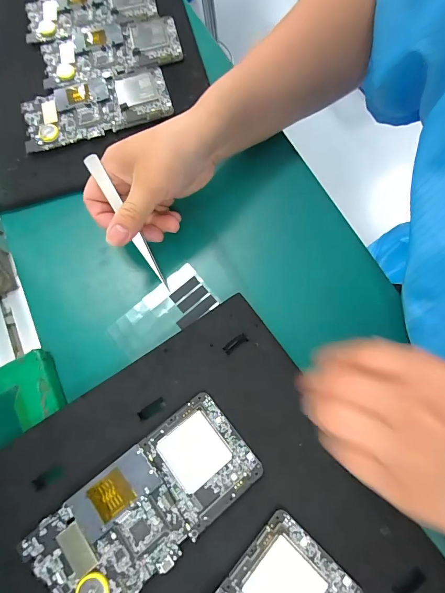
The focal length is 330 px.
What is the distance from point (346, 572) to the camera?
21.9 centimetres

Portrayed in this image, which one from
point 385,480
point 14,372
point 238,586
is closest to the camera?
point 385,480

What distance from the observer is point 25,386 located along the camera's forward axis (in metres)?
0.270

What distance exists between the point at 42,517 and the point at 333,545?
0.198 metres

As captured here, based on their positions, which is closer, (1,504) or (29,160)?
(1,504)

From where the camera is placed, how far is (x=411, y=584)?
0.215m

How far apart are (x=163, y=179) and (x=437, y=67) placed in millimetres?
200

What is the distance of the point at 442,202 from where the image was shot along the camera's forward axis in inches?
8.26

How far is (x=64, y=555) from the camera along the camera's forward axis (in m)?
0.216

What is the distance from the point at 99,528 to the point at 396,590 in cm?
19.8

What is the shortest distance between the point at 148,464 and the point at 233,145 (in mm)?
261

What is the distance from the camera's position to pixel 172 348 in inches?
10.75

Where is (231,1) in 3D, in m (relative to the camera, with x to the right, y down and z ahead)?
(0.035, -1.202, 1.355)

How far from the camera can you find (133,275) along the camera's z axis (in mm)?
310

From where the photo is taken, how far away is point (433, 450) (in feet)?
0.484

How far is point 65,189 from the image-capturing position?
332 millimetres

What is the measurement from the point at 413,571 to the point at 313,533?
0.066 m

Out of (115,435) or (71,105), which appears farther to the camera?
(71,105)

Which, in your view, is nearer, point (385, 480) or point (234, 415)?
point (385, 480)

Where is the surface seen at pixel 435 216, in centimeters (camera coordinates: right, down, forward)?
(13.7, -5.2, 21.4)

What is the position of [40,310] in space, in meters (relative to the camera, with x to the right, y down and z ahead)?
(-0.171, 0.013, 0.312)

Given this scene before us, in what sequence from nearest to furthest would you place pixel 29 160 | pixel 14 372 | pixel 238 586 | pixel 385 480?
pixel 385 480 → pixel 238 586 → pixel 14 372 → pixel 29 160

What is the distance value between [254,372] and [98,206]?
0.186 meters
